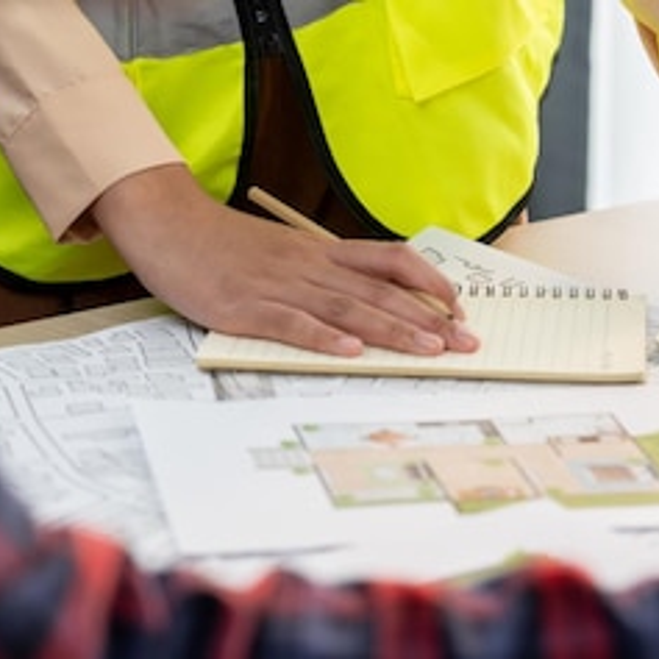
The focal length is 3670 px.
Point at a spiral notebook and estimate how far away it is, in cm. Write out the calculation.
Pixel: (501, 326)
Opposite edges: (196, 354), (640, 315)
Size in the image = √((640 − 196)² + (354 − 315)²) = 446 px
Actual size ≈ 21.4 cm
Distance from the camera = focal length × actual size / size in the image = 3670 × 21.4 / 446 = 176.1 cm
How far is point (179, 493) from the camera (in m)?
1.538
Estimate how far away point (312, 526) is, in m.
1.502
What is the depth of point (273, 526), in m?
1.503
